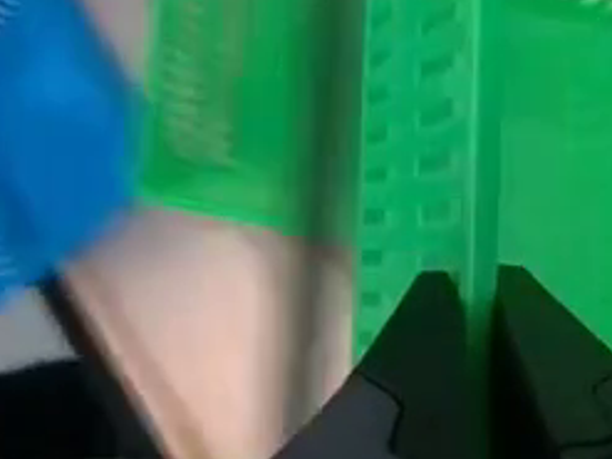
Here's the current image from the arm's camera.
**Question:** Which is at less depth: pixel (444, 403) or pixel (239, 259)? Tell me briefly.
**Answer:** Pixel (444, 403), I think.

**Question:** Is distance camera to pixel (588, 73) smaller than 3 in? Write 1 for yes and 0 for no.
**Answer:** 0

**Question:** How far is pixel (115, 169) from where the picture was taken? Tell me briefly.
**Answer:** Estimated at 15.2 in.

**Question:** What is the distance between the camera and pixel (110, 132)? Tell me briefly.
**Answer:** Somewhere near 15.2 in.

